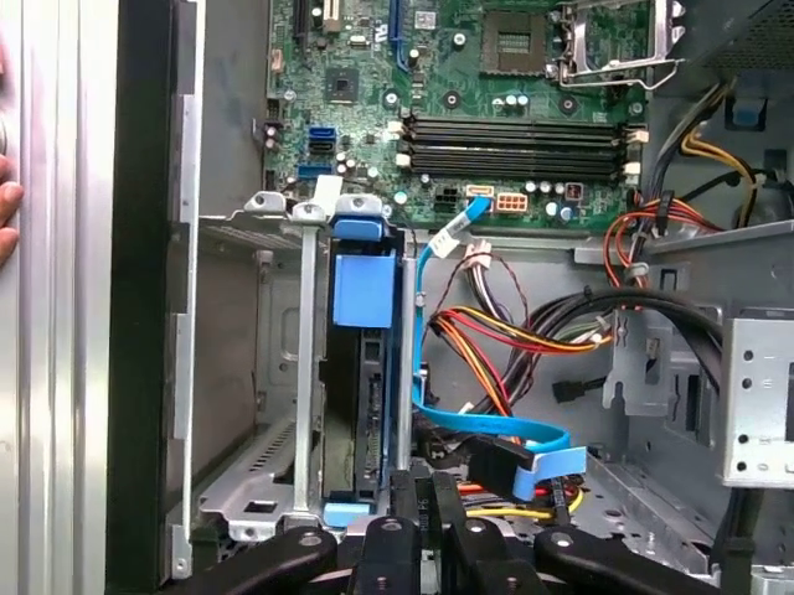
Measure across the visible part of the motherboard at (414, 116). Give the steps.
Physical span ≈ 24.3 cm
Edges: (267, 116), (644, 116)
Span in the image = 644 - 267 = 377 px
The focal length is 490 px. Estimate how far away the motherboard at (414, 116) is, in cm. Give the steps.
Depth = focal length * physical span / span in the image = 490 * 24.3 / 377 = 31.6 cm
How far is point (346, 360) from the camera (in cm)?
18.5
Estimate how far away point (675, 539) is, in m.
0.20
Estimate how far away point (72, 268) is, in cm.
34.5
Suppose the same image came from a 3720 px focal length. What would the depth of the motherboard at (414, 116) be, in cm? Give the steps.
Depth = focal length * physical span / span in the image = 3720 * 24.3 / 377 = 239.8 cm
